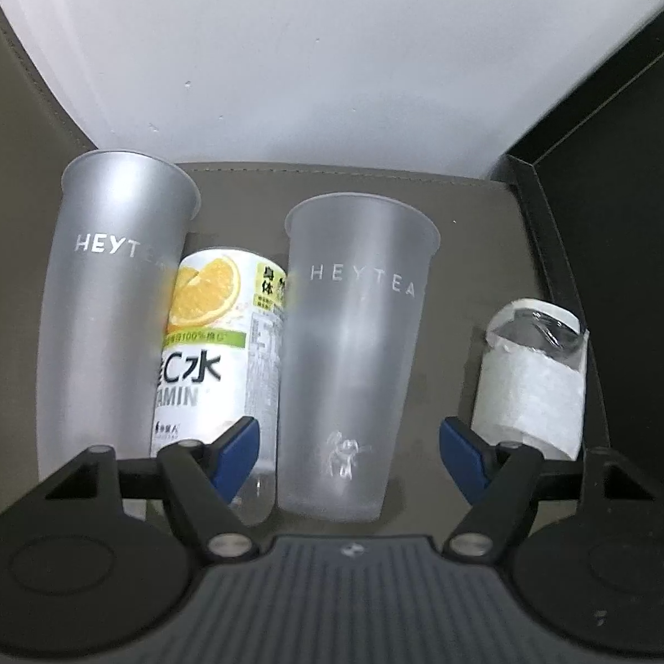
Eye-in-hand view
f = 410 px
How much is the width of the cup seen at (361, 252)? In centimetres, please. Best guess: 6.5 centimetres.
